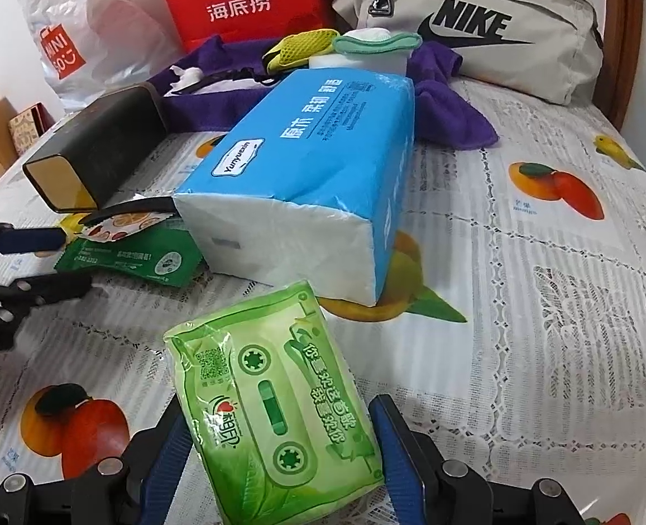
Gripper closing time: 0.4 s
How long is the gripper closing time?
0.4 s
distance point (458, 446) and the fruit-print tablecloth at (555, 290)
Approx. 10.2 cm
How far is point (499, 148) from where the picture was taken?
Approx. 24.1 cm
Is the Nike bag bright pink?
No, it's light grey.
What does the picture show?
A gripper is around a green packet on a fruit-patterned tablecloth, with a blue tissue pack, bags and other items behind it.
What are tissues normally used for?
They are used for wiping hands, faces or small spills.
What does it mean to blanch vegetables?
Boil briefly, then cool in ice water.
